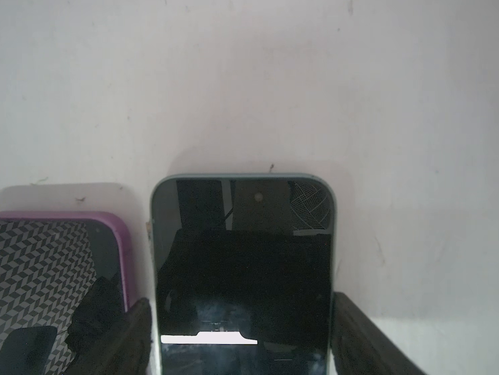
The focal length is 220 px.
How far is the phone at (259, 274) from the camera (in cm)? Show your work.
Real size ≈ 7.2 cm
Opposite edges: (156, 274), (332, 274)
Size in pixels = 332 - 156 = 176 px
Depth = focal length · real size / size in pixels = 220 · 7.2 / 176 = 9.0 cm
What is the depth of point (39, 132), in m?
0.099
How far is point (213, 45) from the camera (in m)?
0.089
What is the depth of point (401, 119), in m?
0.086
